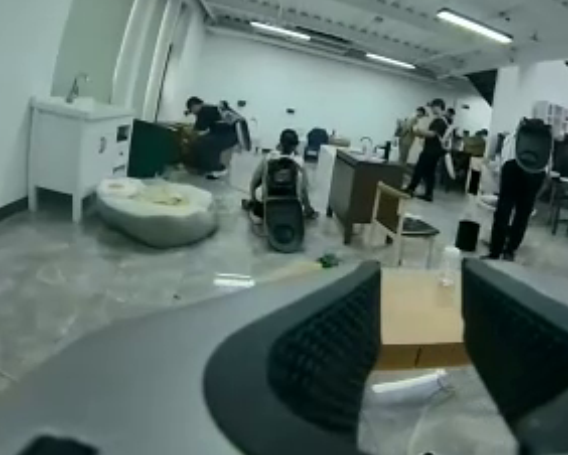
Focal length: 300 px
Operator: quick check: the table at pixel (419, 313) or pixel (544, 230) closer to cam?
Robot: the table at pixel (419, 313)
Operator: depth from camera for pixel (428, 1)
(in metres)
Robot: 2.895m
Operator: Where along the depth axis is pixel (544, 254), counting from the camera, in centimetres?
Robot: 248.7cm
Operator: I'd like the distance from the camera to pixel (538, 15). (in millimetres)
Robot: 2131mm
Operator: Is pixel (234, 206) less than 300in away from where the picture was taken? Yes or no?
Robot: yes
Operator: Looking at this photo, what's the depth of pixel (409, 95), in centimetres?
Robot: 457.9cm
